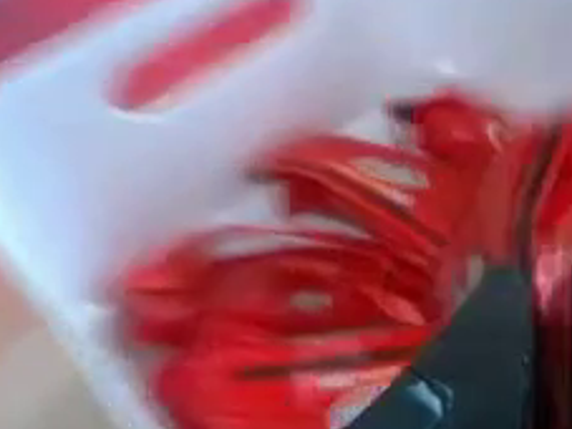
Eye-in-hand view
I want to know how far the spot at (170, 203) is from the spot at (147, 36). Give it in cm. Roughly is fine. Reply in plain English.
The real-world distance between the spot at (170, 203) and the spot at (147, 36) is approximately 6 cm.
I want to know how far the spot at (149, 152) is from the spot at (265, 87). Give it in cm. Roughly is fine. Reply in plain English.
The real-world distance between the spot at (149, 152) and the spot at (265, 87) is approximately 4 cm.
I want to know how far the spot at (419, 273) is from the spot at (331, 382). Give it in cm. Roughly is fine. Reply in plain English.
The real-world distance between the spot at (419, 273) and the spot at (331, 382) is approximately 4 cm.
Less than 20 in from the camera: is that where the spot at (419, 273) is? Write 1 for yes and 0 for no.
1
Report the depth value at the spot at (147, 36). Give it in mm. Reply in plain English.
The spot at (147, 36) lies at roughly 210 mm from the camera.
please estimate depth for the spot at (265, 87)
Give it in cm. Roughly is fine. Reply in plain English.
In this image, the depth of the spot at (265, 87) is roughly 24 cm.
